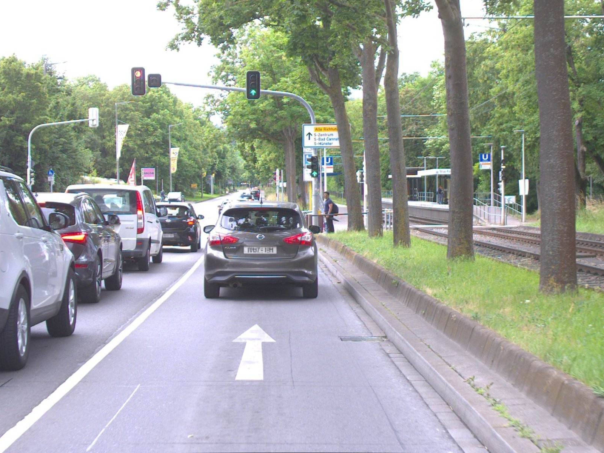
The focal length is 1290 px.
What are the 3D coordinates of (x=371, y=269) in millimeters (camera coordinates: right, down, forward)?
(1336, 829, 24955)

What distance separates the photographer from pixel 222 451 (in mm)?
7836

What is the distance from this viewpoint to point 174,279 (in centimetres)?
2519

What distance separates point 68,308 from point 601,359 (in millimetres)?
7283

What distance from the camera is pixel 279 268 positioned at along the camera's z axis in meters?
18.9

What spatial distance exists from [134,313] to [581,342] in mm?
8826

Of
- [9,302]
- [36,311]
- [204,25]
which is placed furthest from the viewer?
[204,25]

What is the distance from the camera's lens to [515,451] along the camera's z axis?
7266 millimetres

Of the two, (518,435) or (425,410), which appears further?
(425,410)

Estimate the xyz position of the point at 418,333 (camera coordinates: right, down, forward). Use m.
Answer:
(1.24, 1.13, 13.80)

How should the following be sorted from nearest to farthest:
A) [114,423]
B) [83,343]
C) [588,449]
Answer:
1. [588,449]
2. [114,423]
3. [83,343]

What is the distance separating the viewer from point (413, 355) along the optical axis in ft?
41.8

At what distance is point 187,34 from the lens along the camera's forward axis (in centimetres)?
3748

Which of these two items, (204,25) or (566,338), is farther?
(204,25)

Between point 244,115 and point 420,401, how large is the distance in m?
64.9

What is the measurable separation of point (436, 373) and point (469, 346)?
1048 mm

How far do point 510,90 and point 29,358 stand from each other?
69.8m

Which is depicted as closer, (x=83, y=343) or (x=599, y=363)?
(x=599, y=363)

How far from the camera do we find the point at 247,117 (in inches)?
2910

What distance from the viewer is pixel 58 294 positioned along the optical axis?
12.9 m

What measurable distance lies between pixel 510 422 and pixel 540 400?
1.94ft

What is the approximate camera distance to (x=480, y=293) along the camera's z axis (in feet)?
48.0

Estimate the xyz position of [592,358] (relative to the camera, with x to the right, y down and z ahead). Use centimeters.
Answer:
(191, 87, 853)
